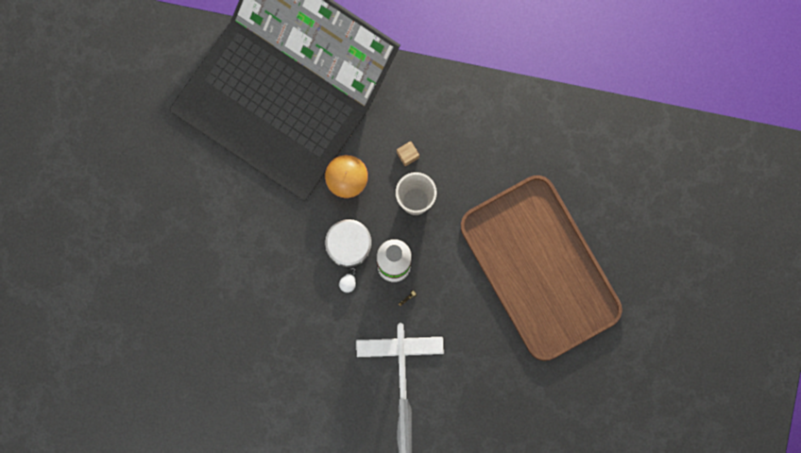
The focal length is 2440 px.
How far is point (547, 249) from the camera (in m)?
4.552
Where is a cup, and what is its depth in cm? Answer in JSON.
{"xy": [416, 192], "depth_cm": 456.6}
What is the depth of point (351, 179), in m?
4.502
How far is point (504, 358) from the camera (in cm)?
452.4
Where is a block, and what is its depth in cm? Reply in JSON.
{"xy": [407, 154], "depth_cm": 455.0}
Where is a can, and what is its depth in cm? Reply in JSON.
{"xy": [348, 243], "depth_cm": 452.0}
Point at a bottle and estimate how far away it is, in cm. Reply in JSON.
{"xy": [394, 260], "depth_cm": 437.8}
